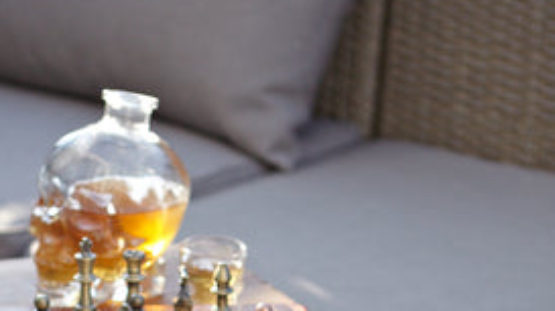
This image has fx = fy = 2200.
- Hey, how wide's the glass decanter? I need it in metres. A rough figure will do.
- Roughly 0.1 m.
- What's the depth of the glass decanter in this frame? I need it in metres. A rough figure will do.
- I'd estimate 1.6 m.
